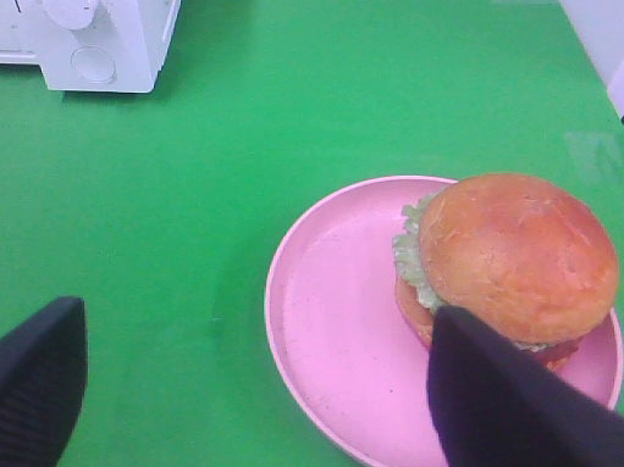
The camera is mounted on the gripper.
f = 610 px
**Would the round button near 90,61 take up more of the picture if it were relocated to the burger's position?**
Yes.

**From the viewpoint of someone facing the lens, which side is the burger on when compared to the round button near 90,61, right or left?**
Left.

**If y increases upward from the bottom of the image, is the y of the round button near 90,61 minus the y of the burger negative or positive?**
Positive.

**If the burger is going to bump into the round button near 90,61 by moving sideways, it has to move which way in the picture, left or right?**
Left.

**If the photo were flipped upside down, which of the round button near 90,61 or the burger would end up nearer the top edge?**
The burger.

